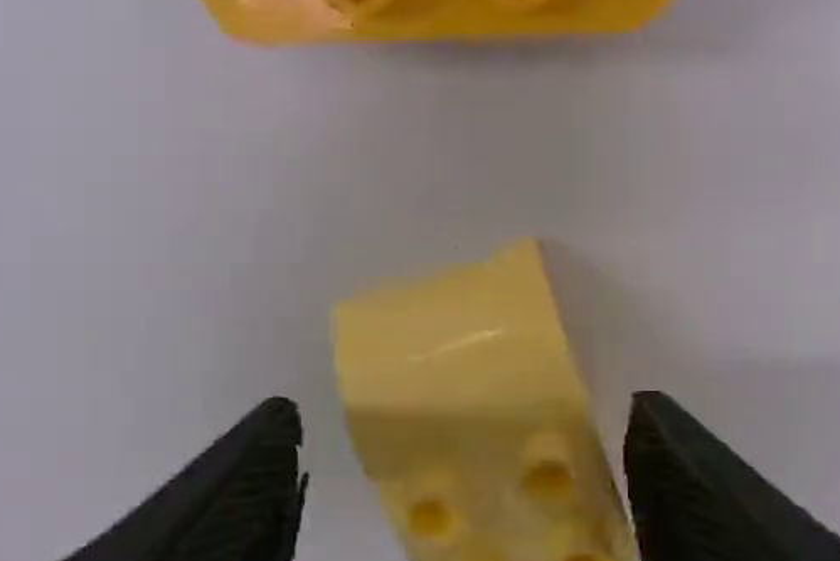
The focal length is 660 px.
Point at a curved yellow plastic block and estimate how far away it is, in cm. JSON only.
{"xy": [463, 391], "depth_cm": 8.2}
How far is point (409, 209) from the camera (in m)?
0.098
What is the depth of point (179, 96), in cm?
9.2
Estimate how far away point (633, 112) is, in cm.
9.3
